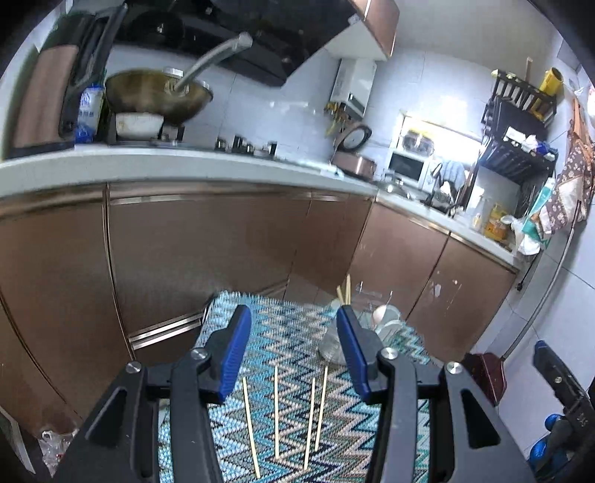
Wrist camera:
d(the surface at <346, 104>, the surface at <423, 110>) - 0.662 metres
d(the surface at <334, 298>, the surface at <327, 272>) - 0.390 metres
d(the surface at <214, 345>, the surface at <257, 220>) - 0.493 metres
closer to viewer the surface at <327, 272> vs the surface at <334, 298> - the surface at <327, 272>
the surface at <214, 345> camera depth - 0.087 metres
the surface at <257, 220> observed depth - 0.563 metres
